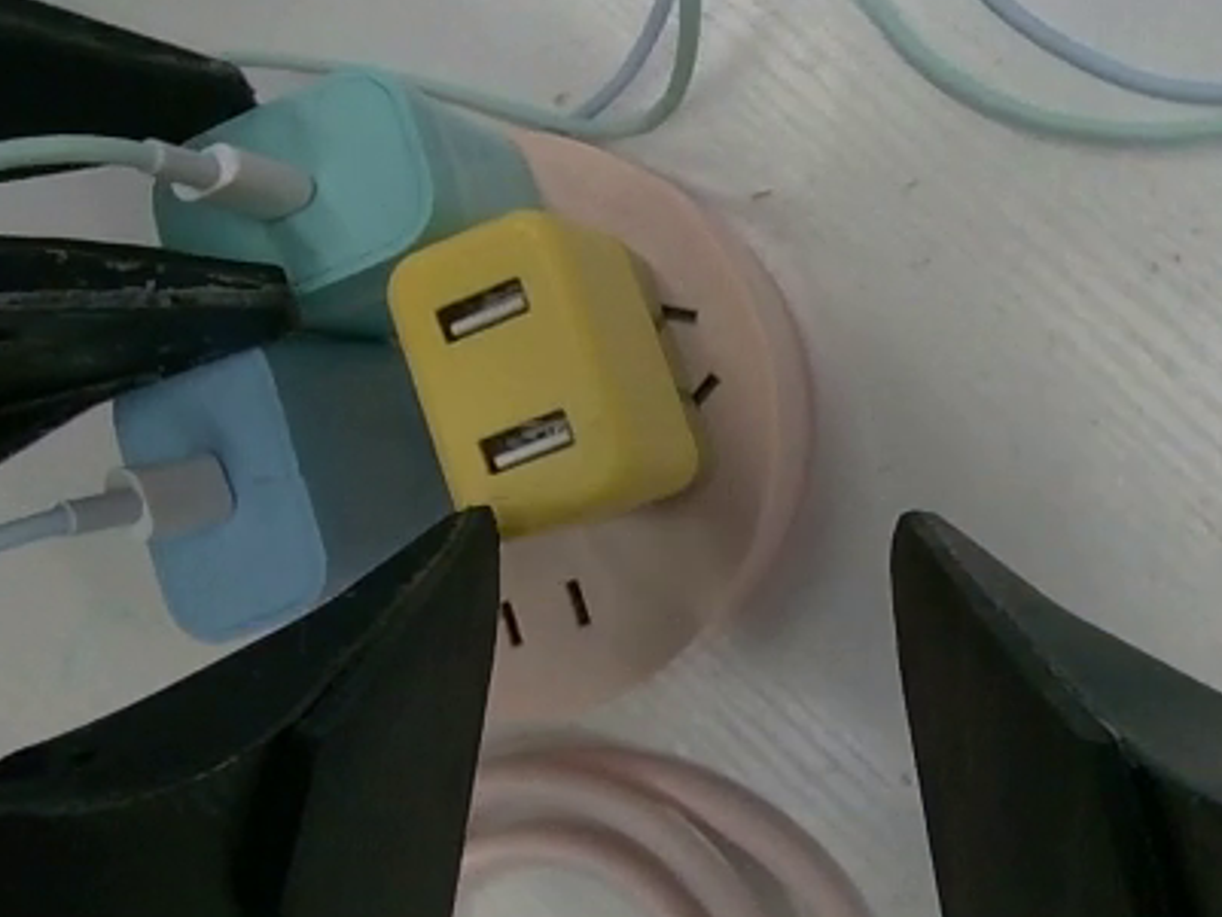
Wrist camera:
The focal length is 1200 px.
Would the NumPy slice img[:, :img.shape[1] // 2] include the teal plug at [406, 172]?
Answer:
yes
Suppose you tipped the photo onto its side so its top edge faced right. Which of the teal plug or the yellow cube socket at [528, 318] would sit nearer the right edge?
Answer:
the teal plug
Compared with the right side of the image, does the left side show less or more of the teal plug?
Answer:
more
